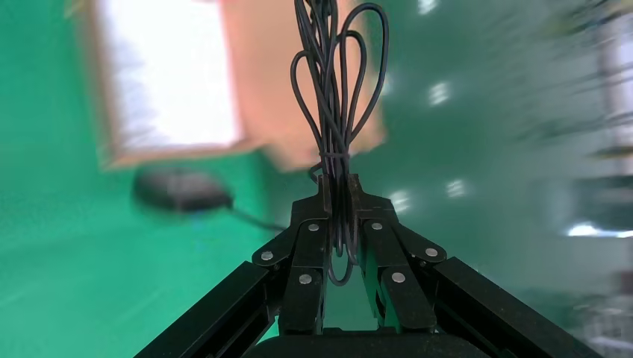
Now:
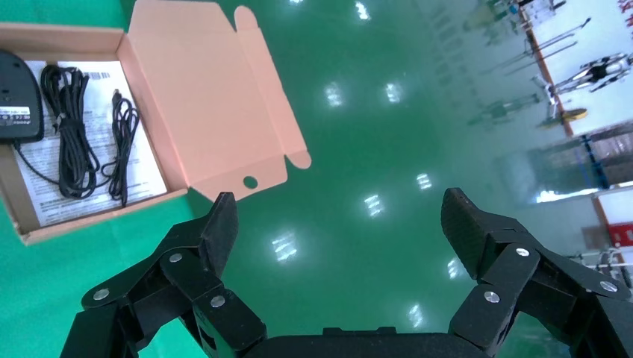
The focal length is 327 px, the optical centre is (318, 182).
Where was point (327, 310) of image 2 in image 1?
hidden
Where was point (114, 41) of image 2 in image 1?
out of view
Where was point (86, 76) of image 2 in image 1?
out of view
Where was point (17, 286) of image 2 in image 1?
[130, 193]
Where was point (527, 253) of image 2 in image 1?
on the gripper
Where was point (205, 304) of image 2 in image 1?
on the gripper
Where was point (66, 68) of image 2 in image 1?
out of view
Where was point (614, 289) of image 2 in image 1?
on the gripper
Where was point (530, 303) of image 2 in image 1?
on the gripper
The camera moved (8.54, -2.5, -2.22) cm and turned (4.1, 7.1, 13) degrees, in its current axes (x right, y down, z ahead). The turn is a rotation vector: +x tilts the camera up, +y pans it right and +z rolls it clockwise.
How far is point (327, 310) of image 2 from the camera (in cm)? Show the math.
Same point in image 1: hidden, so can't triangulate
Depth ≈ 55.2 cm
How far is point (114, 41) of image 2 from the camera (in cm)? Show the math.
Same point in image 1: out of view, so can't triangulate
Depth ≈ 45.0 cm
